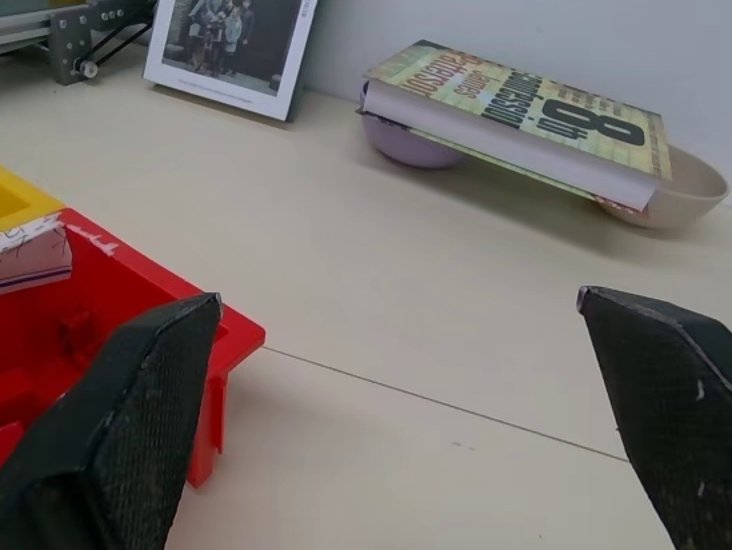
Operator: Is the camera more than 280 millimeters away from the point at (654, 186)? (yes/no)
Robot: yes
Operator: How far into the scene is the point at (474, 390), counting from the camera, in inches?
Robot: 12.3 inches
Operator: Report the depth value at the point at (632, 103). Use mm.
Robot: 561 millimeters
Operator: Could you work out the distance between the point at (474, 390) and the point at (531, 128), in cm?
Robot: 22.3 centimeters
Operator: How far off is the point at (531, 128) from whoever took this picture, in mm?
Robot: 418 millimeters
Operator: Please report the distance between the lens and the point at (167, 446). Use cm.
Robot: 7.6 centimeters
